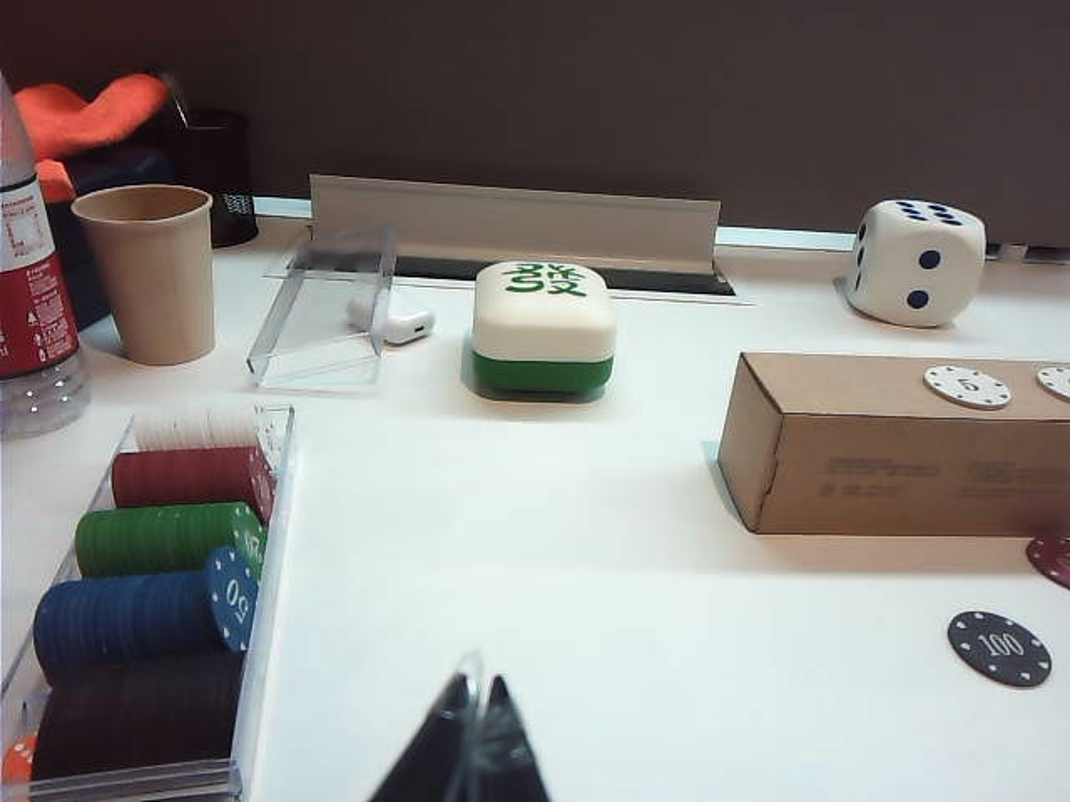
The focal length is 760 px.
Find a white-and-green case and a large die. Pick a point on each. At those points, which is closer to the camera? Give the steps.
White-and-green case: at (542, 326), depth: about 43.6 cm
Large die: at (917, 259), depth: about 58.1 cm
Comparison: 43.6 < 58.1
Closer to the camera: white-and-green case
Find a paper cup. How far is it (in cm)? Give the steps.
Position in the image: (146, 273)
Opposite edges: (140, 186), (146, 363)
Size in the image = sqrt((146 - 140)^2 + (363 - 186)^2) = 177 px
True size: about 10.8 cm
Depth = focal length * true size / size in the image = 760 * 10.8 / 177 = 46.4 cm
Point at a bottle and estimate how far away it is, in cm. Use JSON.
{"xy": [25, 283], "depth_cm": 36.0}
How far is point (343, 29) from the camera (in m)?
0.646
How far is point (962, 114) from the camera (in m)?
0.694
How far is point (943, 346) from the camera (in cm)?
57.7
